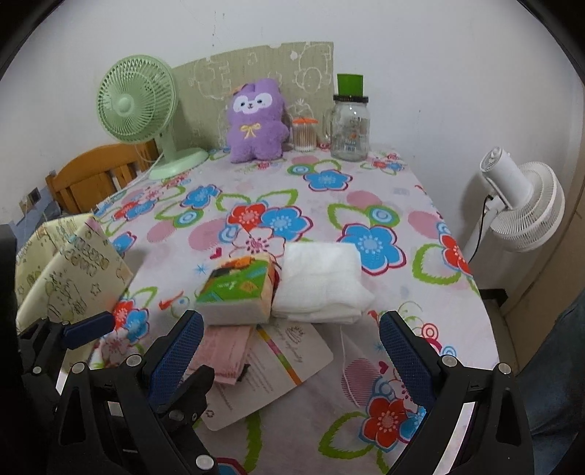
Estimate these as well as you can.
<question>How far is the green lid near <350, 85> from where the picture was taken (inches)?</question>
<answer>~13.0 inches</answer>
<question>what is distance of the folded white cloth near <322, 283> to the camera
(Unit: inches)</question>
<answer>~6.8 inches</answer>
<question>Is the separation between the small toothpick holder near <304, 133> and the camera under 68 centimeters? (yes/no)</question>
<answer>Yes</answer>
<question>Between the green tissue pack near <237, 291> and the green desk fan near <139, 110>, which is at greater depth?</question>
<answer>The green desk fan</answer>
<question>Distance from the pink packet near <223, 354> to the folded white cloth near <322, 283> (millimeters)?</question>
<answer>~91 millimeters</answer>
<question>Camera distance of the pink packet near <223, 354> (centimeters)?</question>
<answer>~13.8 centimeters</answer>
